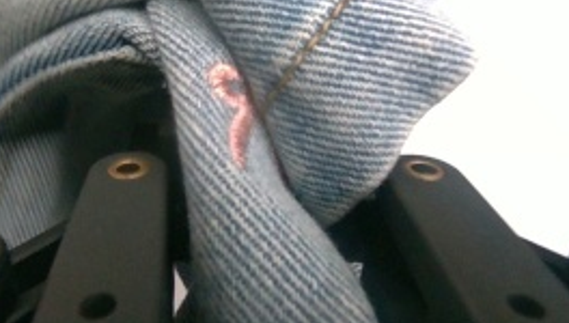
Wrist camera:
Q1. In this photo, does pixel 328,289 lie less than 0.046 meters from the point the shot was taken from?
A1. No.

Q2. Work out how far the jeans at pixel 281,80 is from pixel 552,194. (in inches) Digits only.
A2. 12.8

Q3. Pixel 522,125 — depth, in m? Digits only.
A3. 0.352

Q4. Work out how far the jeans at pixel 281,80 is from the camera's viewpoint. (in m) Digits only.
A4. 0.075

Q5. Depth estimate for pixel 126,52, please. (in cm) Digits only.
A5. 7.8

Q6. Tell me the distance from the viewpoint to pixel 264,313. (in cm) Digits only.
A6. 6.5

